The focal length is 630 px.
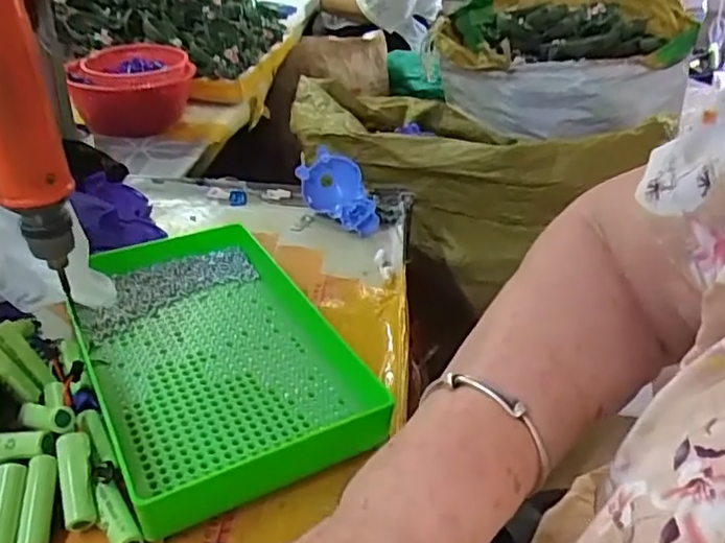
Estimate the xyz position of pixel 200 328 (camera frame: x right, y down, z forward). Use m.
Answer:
(-0.116, 0.041, 0.450)

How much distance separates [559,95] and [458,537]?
0.76 m

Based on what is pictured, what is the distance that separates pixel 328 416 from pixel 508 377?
0.14 m

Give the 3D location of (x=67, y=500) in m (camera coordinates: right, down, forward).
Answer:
(-0.150, 0.117, 0.321)

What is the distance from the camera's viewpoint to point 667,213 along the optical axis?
0.843 feet

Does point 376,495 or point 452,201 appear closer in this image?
point 376,495

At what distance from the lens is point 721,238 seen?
0.24 meters

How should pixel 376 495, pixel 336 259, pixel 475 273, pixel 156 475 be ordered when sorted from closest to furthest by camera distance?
1. pixel 376 495
2. pixel 156 475
3. pixel 336 259
4. pixel 475 273

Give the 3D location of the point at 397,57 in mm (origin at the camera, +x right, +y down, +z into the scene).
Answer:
(89, -543, 1602)

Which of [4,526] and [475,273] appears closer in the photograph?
[4,526]

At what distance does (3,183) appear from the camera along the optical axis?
0.29m

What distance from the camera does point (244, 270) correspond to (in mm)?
509

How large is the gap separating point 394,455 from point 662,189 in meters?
0.15

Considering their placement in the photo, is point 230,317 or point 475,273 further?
point 475,273

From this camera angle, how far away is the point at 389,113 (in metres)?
0.96

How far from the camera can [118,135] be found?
87.2 cm

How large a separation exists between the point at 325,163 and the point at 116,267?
0.779 feet

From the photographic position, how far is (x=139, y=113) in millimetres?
846

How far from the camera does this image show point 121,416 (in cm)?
37.5

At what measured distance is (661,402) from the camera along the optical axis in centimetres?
25.0

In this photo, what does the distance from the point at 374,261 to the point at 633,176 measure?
0.845 feet

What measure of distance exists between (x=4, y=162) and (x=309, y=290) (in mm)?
273

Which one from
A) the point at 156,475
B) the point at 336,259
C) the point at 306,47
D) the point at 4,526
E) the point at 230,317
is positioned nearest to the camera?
the point at 4,526
